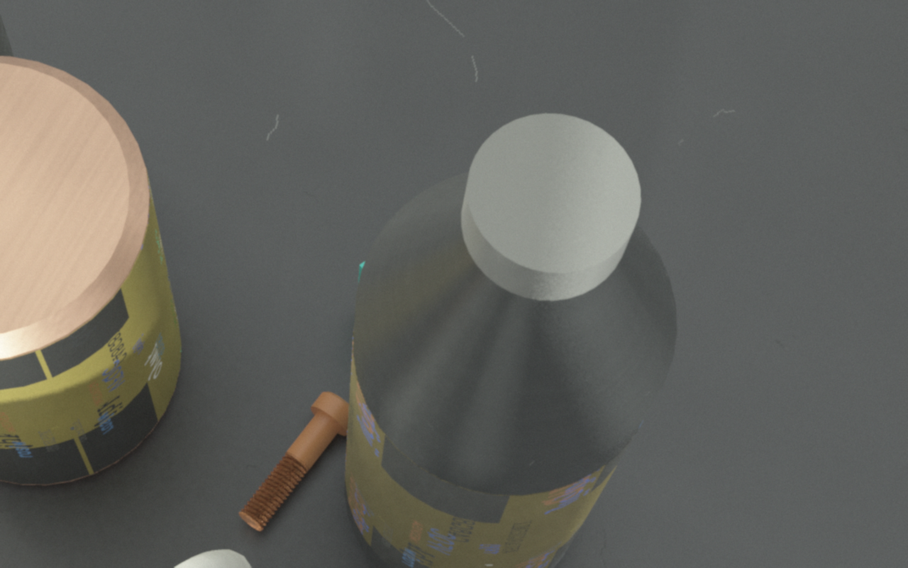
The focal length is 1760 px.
### Compute the depth of the bolt at column 298, row 459 in camera coordinates. No need to be exact.
47 cm or so.

### Compute the depth of the spot at column 167, row 407 in camera coordinates. No need to be exact.
49 cm or so.

### Compute the depth of the spot at column 341, row 468 in camera coordinates. No need to be exact.
48 cm or so.

### Compute the depth of the spot at column 95, row 390 in camera coordinates. No need to be exact.
42 cm or so.

### Compute the depth of the spot at column 123, row 285 in camera coordinates. No need to be exact.
39 cm or so.

### Compute the depth of the spot at column 279, row 366 in camera coordinates. No need to be exact.
49 cm or so.

